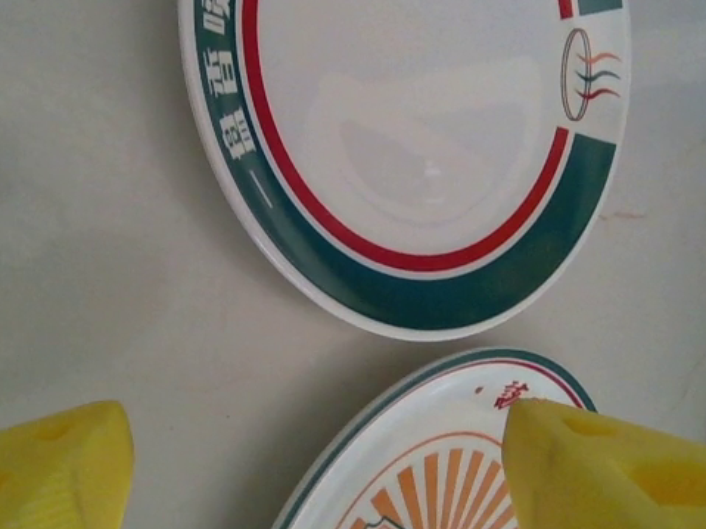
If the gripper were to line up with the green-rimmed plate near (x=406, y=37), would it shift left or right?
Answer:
For the green-rimmed plate near (x=406, y=37), it's right.
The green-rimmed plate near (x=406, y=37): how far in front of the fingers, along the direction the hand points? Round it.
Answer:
Roughly 12 cm.
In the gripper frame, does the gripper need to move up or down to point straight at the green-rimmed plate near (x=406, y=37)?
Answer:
Move the gripper up.
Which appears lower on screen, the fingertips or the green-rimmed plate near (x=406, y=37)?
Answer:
In the photo, the fingertips appear lower than the green-rimmed plate near (x=406, y=37).
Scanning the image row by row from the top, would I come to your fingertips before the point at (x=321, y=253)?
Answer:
No.
